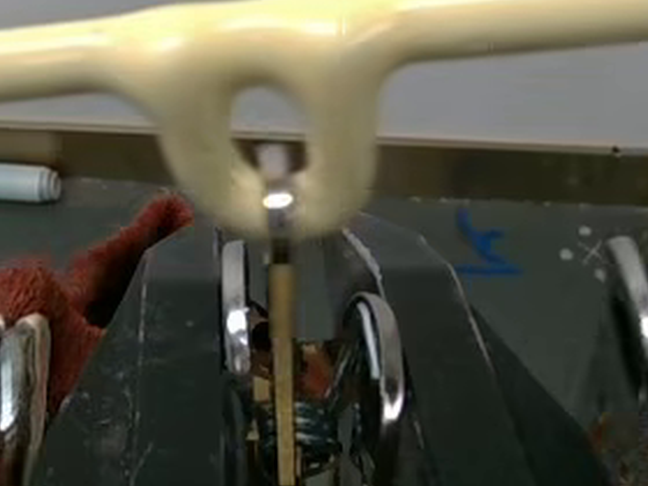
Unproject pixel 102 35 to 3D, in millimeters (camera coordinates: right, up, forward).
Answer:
(-15, 14, 61)

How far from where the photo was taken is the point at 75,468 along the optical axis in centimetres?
6.3

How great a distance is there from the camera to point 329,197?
71 millimetres

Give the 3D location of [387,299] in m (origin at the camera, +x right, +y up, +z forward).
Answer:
(0.005, -0.005, 0.079)

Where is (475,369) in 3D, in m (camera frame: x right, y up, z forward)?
(0.012, -0.010, 0.075)

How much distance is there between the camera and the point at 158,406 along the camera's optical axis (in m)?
0.067

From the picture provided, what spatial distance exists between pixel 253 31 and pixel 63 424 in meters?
0.032

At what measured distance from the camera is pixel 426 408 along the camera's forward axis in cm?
7.0

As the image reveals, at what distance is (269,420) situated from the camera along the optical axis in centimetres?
8.9

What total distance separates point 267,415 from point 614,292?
34 millimetres

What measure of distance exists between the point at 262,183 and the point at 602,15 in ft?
0.091

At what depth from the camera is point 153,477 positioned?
0.062 meters

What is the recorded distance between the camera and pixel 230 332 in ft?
0.244

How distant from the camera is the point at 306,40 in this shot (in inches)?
2.35

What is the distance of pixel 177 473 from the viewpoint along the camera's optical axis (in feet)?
0.205
